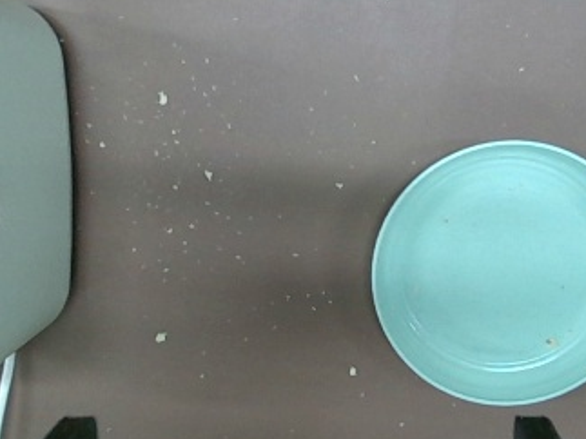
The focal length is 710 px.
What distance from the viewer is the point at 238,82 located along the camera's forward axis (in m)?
0.512

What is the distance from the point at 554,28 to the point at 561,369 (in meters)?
0.252

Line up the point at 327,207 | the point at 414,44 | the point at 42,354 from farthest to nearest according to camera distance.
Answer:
the point at 42,354 → the point at 327,207 → the point at 414,44

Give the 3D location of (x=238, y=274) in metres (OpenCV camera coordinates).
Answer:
(-0.040, 0.041, 0.544)

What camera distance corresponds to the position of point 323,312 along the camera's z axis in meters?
0.544

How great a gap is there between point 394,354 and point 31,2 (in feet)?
1.232

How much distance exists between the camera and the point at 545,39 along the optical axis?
480 millimetres

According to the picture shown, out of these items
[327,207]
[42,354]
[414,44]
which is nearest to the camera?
[414,44]

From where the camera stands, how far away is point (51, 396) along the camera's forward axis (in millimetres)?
584

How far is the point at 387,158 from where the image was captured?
20.17 inches

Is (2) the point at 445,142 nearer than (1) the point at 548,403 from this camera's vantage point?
Yes

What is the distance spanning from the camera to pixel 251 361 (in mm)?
559

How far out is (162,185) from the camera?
0.536m

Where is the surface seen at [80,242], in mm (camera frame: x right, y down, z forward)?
(-160, 16, 552)

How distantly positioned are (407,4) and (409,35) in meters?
0.022

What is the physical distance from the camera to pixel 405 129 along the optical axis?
1.660 ft

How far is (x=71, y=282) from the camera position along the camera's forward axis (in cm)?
56.0

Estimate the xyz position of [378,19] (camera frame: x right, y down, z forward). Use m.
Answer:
(0.061, -0.144, 0.491)

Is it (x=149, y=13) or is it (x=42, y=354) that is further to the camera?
(x=42, y=354)

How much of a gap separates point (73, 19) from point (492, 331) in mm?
385

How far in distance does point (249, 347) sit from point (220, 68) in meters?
0.214

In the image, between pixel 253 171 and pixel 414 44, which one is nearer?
pixel 414 44

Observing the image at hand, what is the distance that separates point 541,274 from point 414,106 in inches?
6.16
